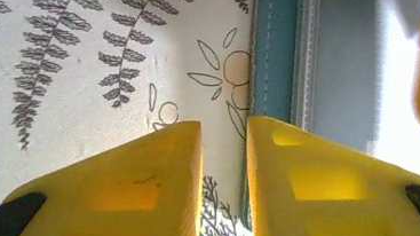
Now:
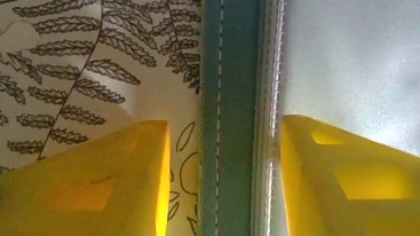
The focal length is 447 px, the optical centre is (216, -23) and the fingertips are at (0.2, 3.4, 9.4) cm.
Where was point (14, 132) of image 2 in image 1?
[117, 6]
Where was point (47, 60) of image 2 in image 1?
out of view
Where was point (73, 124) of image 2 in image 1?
[157, 10]
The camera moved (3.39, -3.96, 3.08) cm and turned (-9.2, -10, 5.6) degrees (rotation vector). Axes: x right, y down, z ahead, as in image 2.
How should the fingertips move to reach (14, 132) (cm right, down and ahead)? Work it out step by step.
Same point in image 1: (117, 6)
Lens distortion: small
Without the rotation = (117, 6) rotated by (9.2, 10, -5.6) degrees = (196, -60)
Shift in y = -60 - 132 = -192 px
Pixels from centre = -60 - (-23) = -37 px
Depth = (focal length · move down - pixels from centre · move ahead) / shift = (447 · (-3.96) - (-37) · 3.08) / (-192) = (-1770.12 - (-113.96)) / (-192) = -1656.16 / (-192) = 8.6 cm
Right of the camera = (x - centre x) · depth / focal length = (14 - 216) · 8.6 / 447 = -3.9 cm
Down from the camera = (y - centre y) · depth / focal length = (132 - (-23)) · 8.6 / 447 = 3.0 cm
From the fingertips = (right, down, depth) - fingertips = (-3.9, 3.0, 8.6) - (0.2, 3.4, 9.4) = (-4.1, -0.4, -0.8) cm
Between the fingers? maybe
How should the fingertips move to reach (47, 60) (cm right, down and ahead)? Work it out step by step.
Same point in image 1: out of view, so can't triangulate
Estimated depth ≈ 8.8 cm
Right of the camera = (x - centre x) · depth / focal length = (47 - 216) · 8.8 / 447 = -3.3 cm
Down from the camera = (y - centre y) · depth / focal length = (60 - (-23)) · 8.8 / 447 = 1.6 cm
From the fingertips = (right, down, depth) - fingertips = (-3.3, 1.6, 8.8) - (0.2, 3.4, 9.4) = (-3.5, -1.8, -0.6) cm
Between the fingers? no
